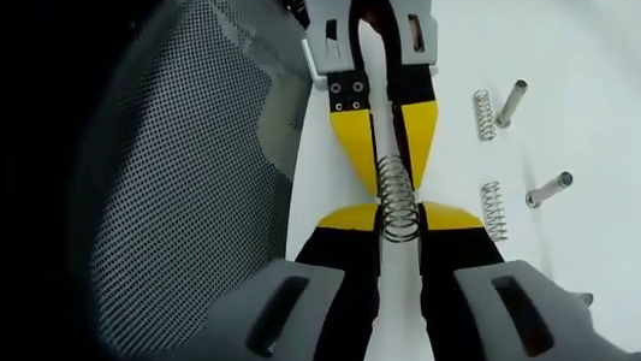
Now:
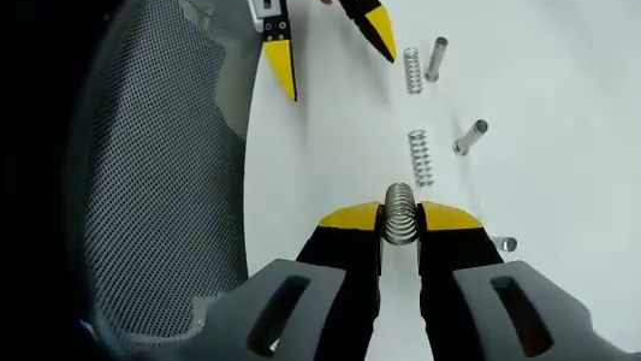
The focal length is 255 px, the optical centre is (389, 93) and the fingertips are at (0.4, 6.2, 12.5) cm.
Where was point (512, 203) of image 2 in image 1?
[583, 257]
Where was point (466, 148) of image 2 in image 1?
[539, 200]
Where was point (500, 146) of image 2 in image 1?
[573, 196]
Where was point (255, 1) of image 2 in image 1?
[313, 46]
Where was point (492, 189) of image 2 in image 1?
[564, 243]
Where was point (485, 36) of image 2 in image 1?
[553, 78]
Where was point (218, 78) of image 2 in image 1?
[262, 108]
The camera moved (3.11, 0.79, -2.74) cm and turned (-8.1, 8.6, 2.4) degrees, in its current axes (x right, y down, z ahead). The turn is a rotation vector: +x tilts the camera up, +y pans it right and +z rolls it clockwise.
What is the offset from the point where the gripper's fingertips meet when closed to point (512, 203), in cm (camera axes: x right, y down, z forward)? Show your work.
Match in image 1: (583, 257)
Lens distortion: too large to triangulate
Depth by eye ≈ 21.1 cm
Right of the camera ≈ 12.0 cm
Down from the camera ≈ 10.8 cm
From the fingertips = (right, down, depth) - fingertips = (12.0, 10.8, 21.1) - (0.4, 6.2, 12.5) = (11.6, 4.6, 8.6) cm
If I closed now, would that point be between the fingertips? no
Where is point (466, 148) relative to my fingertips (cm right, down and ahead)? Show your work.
Match in image 1: (539, 200)
Lens distortion: too large to triangulate
Depth by eye ≈ 22.4 cm
Right of the camera ≈ 7.0 cm
Down from the camera ≈ 5.1 cm
From the fingertips = (right, down, depth) - fingertips = (7.0, 5.1, 22.4) - (0.4, 6.2, 12.5) = (6.6, -1.1, 9.9) cm
If I closed now, would that point be between the fingertips? no
